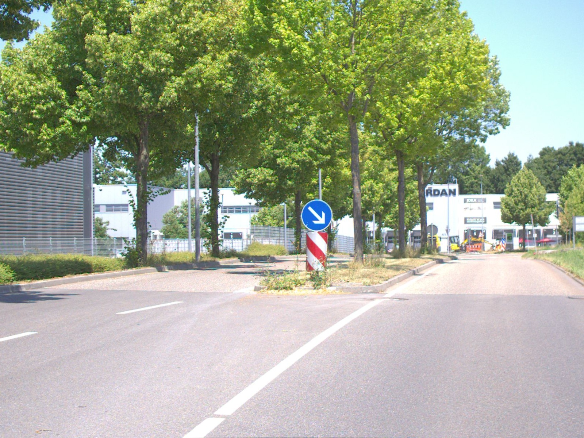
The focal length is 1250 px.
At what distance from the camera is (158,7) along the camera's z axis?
30.6 metres

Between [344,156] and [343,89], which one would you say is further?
[344,156]

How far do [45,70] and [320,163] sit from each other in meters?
27.6

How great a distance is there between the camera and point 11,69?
3262cm

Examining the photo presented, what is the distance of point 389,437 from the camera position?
8247 millimetres

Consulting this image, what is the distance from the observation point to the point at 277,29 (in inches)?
1161

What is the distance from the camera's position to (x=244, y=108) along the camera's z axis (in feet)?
115

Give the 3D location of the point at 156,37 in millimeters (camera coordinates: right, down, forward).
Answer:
(-3339, -4414, 30673)

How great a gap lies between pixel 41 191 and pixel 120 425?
5008 centimetres

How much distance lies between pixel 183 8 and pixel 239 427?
24.4 meters

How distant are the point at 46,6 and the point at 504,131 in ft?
132

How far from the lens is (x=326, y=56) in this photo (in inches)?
1121

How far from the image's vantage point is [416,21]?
29.1 metres

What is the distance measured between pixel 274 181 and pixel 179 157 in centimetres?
1802

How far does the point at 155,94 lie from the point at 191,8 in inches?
101

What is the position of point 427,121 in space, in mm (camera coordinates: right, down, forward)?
(4506, -3216, 41609)

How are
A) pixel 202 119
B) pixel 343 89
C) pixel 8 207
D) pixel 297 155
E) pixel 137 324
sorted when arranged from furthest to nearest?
pixel 297 155, pixel 8 207, pixel 202 119, pixel 343 89, pixel 137 324

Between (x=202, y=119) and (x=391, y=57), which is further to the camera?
(x=202, y=119)

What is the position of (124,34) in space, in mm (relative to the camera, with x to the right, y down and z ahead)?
(-4075, -4451, 30430)

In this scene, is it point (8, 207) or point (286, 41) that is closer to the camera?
point (286, 41)

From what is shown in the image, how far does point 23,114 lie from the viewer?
33.4 metres

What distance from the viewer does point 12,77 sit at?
3261 centimetres

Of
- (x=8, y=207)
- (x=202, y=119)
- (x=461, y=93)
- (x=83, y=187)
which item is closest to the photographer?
(x=202, y=119)
